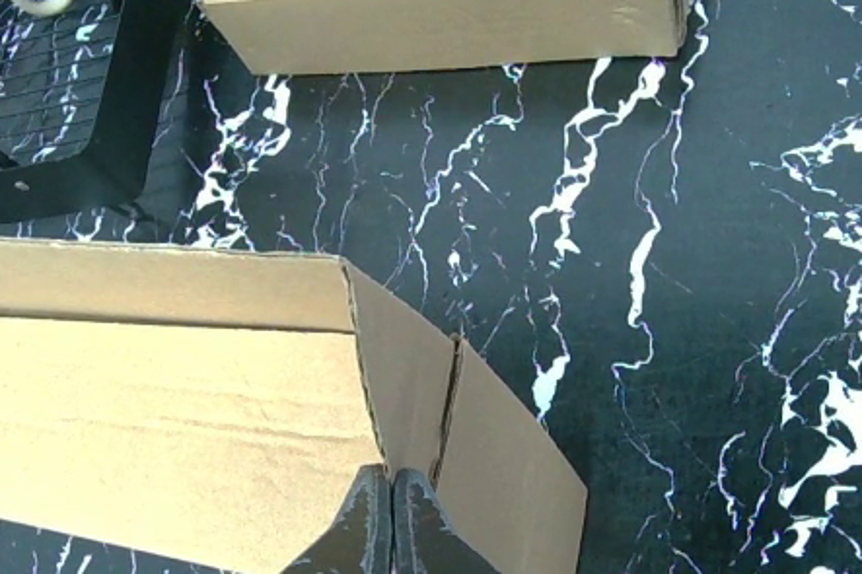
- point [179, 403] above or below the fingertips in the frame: above
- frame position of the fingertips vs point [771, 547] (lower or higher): higher
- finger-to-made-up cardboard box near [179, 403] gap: 85 millimetres
